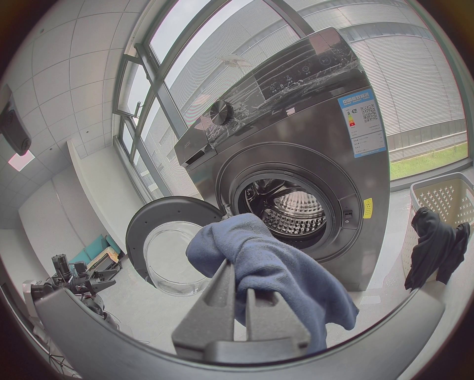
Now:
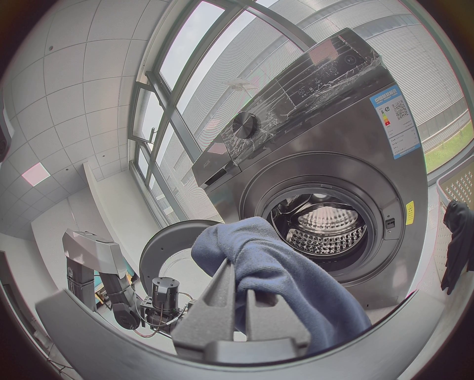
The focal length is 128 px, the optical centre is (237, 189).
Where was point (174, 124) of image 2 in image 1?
[160, 99]
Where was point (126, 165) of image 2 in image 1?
[110, 140]
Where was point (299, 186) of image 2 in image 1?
[266, 171]
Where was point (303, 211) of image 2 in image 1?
[279, 193]
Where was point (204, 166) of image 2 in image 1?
[184, 146]
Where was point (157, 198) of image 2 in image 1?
[141, 175]
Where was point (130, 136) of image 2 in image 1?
[115, 110]
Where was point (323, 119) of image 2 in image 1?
[290, 114]
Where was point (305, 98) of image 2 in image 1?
[275, 93]
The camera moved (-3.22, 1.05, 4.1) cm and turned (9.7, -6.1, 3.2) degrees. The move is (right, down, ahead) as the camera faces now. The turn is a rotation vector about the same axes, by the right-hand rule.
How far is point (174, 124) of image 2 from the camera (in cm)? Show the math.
In image 1: (160, 99)
Lens distortion: too large to triangulate
Depth by eye ≈ 138.9 cm
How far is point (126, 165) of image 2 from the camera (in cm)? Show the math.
In image 1: (110, 140)
Lens distortion: too large to triangulate
Depth by eye ≈ 312.6 cm
